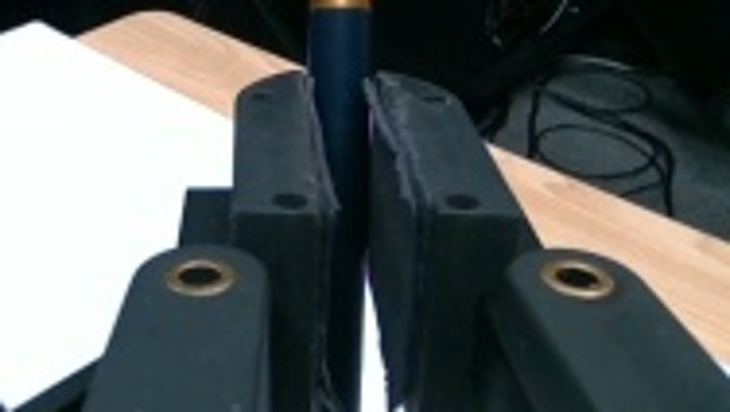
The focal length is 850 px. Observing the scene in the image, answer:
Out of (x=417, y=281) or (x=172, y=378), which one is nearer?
(x=172, y=378)

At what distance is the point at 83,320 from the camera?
0.328 meters

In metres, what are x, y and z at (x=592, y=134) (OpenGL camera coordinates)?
(0.469, 0.154, -1.822)

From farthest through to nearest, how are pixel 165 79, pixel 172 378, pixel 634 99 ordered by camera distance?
pixel 634 99
pixel 165 79
pixel 172 378

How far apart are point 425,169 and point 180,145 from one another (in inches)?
14.06

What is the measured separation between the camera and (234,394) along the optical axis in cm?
5.9

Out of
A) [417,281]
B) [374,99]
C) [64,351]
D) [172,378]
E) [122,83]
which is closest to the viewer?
[172,378]

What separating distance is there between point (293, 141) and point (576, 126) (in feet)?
5.970

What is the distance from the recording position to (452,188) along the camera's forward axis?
0.082m

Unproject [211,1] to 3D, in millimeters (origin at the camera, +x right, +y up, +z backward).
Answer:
(-288, 383, -1541)

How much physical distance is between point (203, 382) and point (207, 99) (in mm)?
455

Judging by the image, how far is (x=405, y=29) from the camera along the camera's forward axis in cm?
155.4

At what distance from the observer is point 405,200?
0.271 ft

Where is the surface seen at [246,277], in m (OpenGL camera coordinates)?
(-0.010, -0.006, -0.072)

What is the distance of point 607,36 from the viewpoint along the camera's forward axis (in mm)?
2008

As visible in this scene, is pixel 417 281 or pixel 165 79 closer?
pixel 417 281

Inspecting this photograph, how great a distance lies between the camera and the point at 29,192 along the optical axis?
39.0 cm

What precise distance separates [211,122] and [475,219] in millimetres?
381

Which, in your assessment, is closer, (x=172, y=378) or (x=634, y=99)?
(x=172, y=378)

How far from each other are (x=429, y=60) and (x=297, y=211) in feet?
5.123

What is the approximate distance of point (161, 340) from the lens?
0.209 feet

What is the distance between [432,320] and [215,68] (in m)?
0.475

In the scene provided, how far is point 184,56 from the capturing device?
545mm
